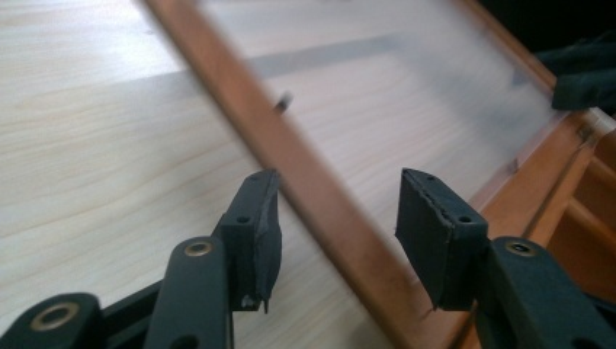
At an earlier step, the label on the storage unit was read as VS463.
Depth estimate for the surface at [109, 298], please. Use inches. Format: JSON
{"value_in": 4}

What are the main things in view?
Black gripper fingers, brown wooden strips, pale wood-grain surface

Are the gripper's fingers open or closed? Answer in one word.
Open

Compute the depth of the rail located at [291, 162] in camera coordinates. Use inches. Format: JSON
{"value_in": 4}

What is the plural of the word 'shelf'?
Shelves

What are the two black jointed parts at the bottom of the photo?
Gripper fingers

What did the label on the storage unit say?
The label on the storage unit said VS463.

